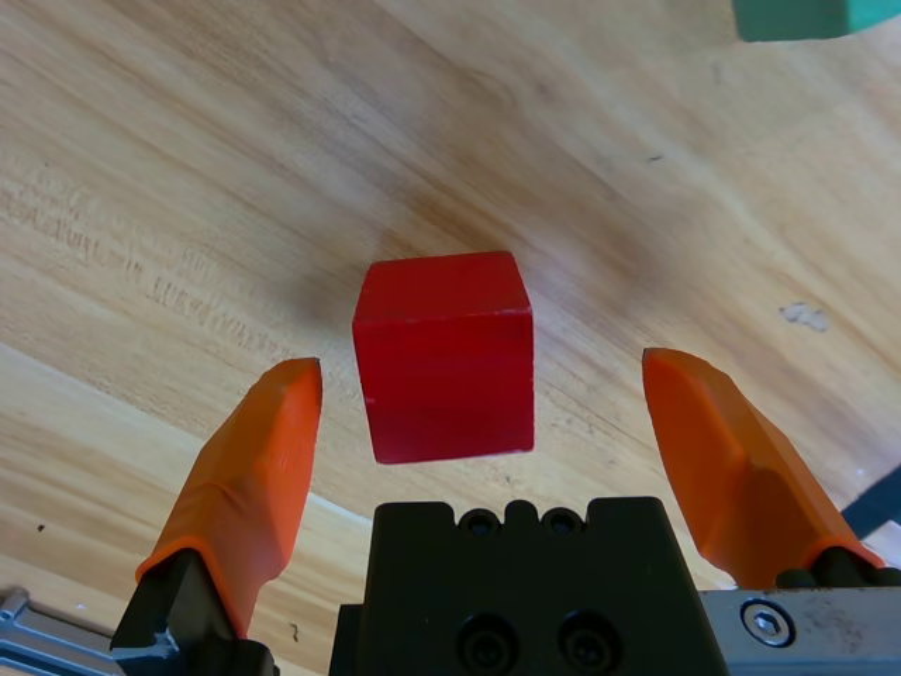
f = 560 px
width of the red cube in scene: 3.9 cm.
